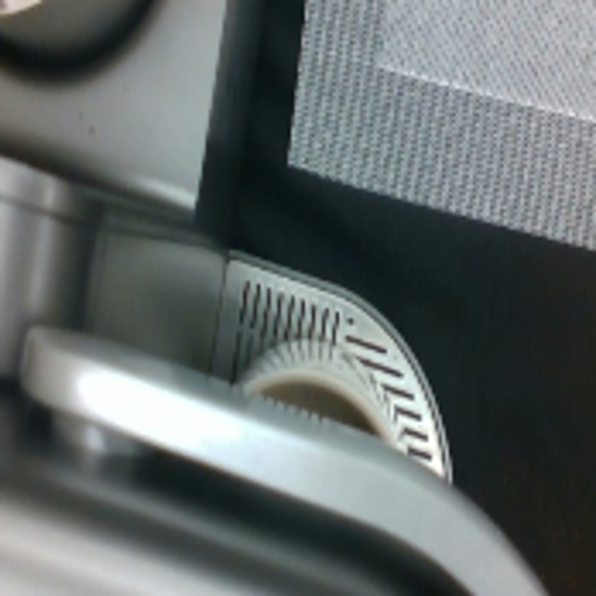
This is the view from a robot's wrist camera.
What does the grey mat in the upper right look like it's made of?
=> It looks like a woven, fabric-like material.
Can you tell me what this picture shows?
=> It shows a close view from above of a silver appliance, likely a coffee machine, with a pale cup on its slotted tray, beside a grey woven mat on a dark surface.
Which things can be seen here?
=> Silver machine, slotted tray, pale cup, grey mat, dark tabletop
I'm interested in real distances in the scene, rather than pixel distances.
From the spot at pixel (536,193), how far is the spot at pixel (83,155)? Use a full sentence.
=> Between the spot at pixel (536,193) and the spot at pixel (83,155), the distance is 235 millimeters.
